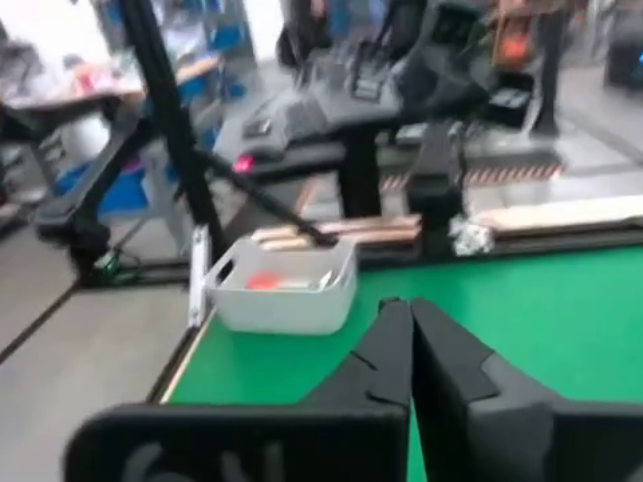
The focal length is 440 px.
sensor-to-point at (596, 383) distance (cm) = 44.0
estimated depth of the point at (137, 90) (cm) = 213.1
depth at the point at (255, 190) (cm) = 67.7
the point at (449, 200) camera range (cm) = 64.1
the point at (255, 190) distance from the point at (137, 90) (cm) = 175.7
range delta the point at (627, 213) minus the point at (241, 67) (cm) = -461.1
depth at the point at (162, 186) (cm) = 244.8
